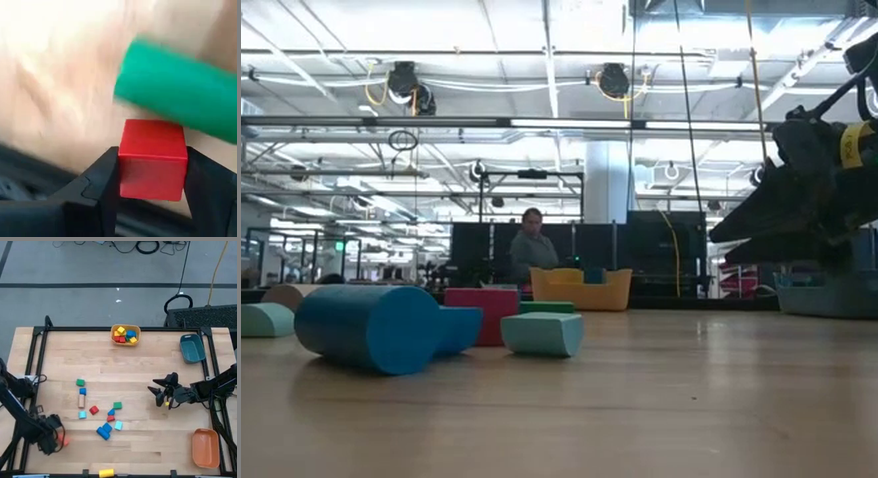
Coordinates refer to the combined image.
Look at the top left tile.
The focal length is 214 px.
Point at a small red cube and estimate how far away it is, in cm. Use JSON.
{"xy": [153, 167], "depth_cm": 9.1}
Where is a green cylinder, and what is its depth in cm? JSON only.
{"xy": [192, 99], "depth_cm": 8.3}
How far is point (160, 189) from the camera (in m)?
0.098
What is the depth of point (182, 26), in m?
0.097
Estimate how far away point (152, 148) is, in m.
0.092
